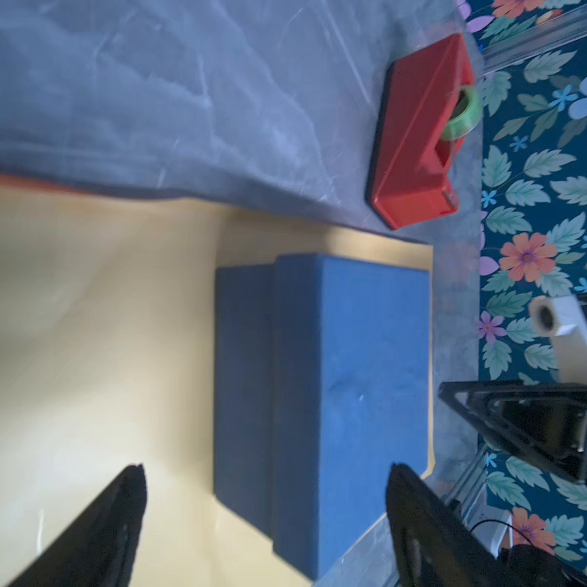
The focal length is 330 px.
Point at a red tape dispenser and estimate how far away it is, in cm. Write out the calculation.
Location: (433, 101)
Edges: (382, 124), (463, 137)
Apparent size = √((463 − 382)² + (137 − 124)²) = 82 px
Real size ≈ 7.6 cm
Depth = focal length × real size ÷ apparent size = 330 × 7.6 ÷ 82 = 30.6 cm
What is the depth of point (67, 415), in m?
0.134
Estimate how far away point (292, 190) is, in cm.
23.1
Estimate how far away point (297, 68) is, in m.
0.235
